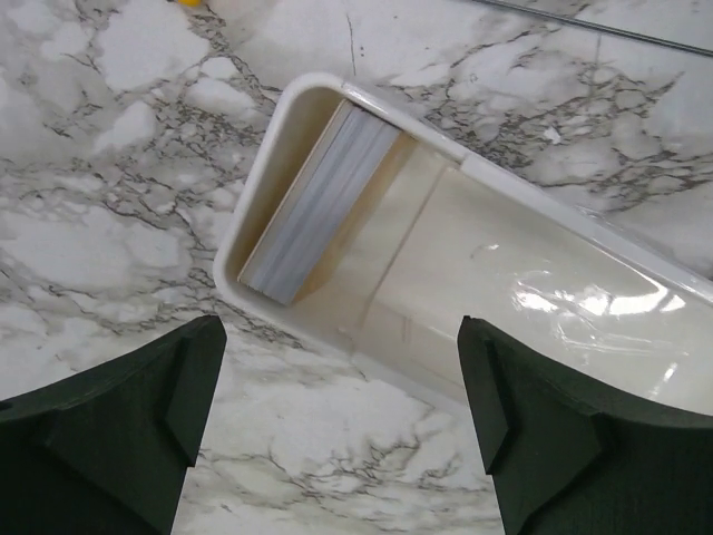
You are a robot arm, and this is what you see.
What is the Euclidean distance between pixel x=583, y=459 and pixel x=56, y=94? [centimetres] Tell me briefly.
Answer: The Euclidean distance from pixel x=583, y=459 to pixel x=56, y=94 measures 28.0 centimetres.
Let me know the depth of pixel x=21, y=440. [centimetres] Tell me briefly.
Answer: The distance between the lens and pixel x=21, y=440 is 6.2 centimetres.
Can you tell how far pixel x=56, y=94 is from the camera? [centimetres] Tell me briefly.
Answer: The distance from the camera to pixel x=56, y=94 is 22.7 centimetres.
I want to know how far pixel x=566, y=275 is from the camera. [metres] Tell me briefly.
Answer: The camera is separated from pixel x=566, y=275 by 0.221 metres.
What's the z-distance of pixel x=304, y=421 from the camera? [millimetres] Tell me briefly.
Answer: The depth of pixel x=304, y=421 is 268 millimetres.
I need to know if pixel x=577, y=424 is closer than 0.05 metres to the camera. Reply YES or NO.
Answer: NO
